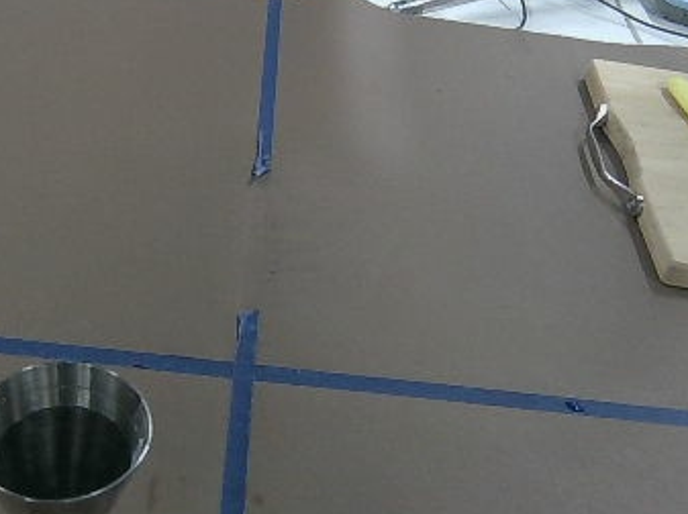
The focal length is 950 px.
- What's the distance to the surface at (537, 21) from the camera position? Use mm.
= 1046
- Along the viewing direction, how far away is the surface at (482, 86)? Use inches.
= 27.0
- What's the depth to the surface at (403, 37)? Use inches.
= 28.5
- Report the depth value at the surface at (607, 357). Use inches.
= 19.2
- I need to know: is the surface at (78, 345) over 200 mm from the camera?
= yep
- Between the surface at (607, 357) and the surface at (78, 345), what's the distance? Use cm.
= 26.1
